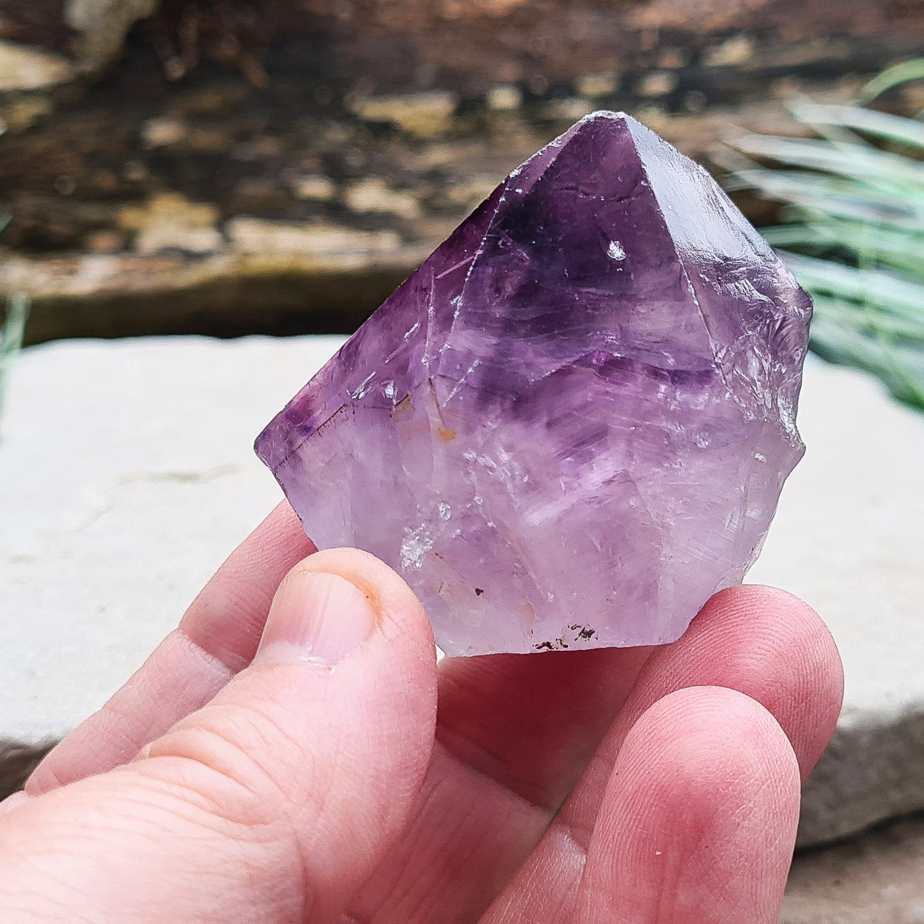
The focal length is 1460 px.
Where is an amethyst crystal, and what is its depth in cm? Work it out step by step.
Location: (564, 404)
Edges: (405, 577), (741, 215)
Size in pixels = sqrt((741 - 405)^2 + (577 - 215)^2) = 494 px
Real size ≈ 6.2 cm
Depth = focal length * real size / size in pixels = 1460 * 6.2 / 494 = 18.3 cm
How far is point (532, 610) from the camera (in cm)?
18.4
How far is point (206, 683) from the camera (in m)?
0.219
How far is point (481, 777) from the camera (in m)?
0.212
